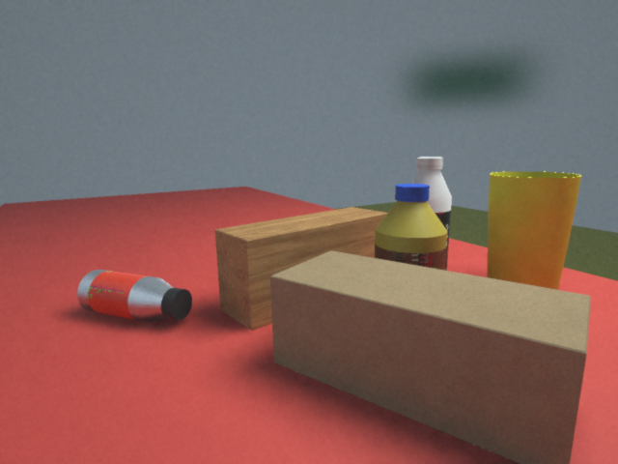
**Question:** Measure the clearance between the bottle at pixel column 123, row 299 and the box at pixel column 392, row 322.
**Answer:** ~0.115 m.

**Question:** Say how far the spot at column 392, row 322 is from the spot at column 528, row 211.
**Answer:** ~0.247 m.

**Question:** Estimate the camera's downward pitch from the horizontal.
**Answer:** ~13°.

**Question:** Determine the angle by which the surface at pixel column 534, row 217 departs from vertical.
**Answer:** ~3°.

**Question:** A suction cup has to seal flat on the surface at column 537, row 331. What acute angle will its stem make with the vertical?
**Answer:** ~0°.

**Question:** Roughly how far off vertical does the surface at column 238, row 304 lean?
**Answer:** ~0°.

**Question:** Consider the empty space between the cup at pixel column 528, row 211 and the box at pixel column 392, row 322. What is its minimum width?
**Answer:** ~0.156 m.

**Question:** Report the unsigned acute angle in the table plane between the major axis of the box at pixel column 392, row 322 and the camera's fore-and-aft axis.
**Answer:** ~54°.

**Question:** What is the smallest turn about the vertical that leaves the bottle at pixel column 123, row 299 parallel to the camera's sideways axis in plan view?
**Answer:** ~22°.

